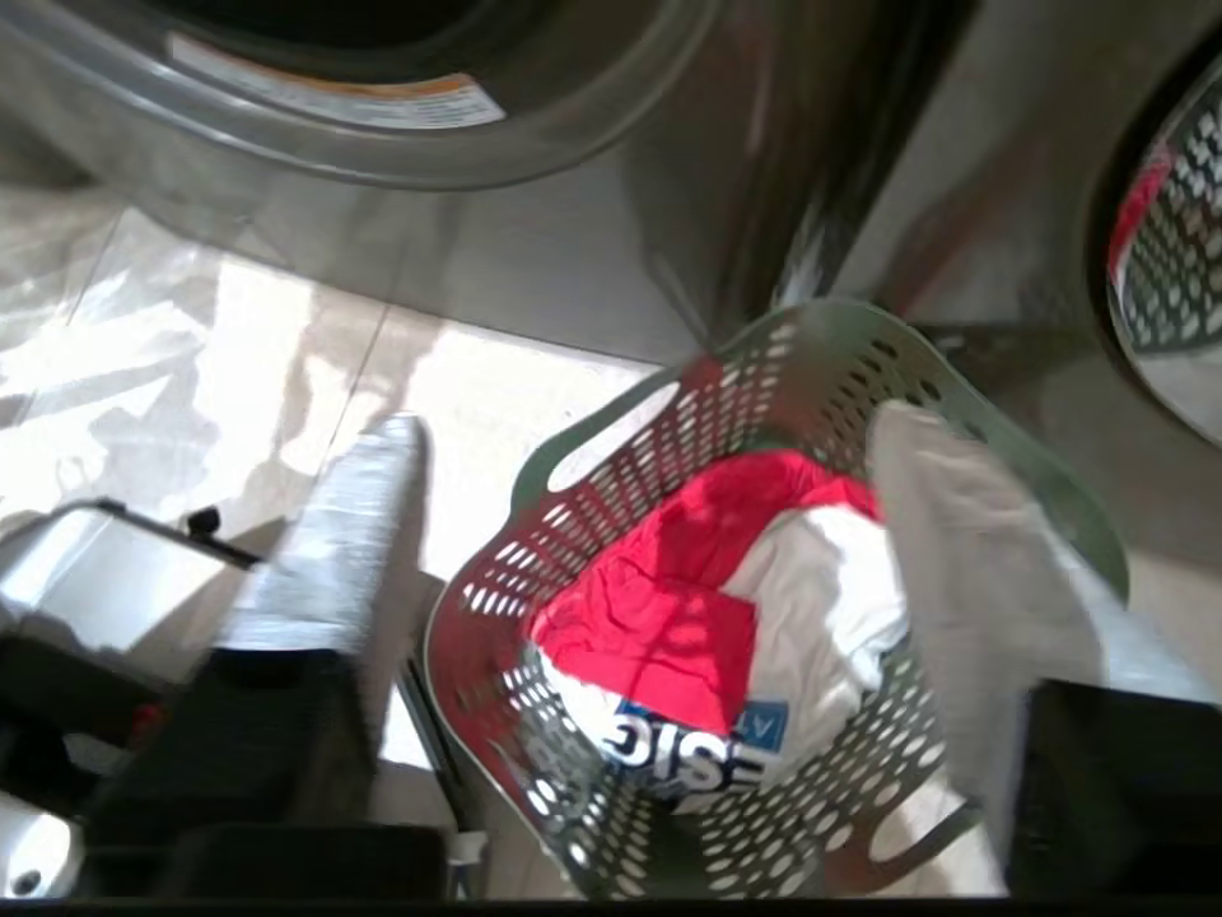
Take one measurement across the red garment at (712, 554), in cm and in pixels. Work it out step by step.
Physical size ~ 24.3 cm
Edge pixels: (616, 692), (786, 449)
Size in pixels = sqrt((786 - 616)**2 + (692 - 449)**2) = 297 px
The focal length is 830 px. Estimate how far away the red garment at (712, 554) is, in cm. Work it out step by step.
Distance from the camera = focal length * physical size / size in pixels = 830 * 24.3 / 297 = 67.9 cm
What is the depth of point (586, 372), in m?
0.813
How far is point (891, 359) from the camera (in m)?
0.521
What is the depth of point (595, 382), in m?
0.812
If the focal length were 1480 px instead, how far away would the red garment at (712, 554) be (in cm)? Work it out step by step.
Distance from the camera = focal length * physical size / size in pixels = 1480 * 24.3 / 297 = 121.1 cm
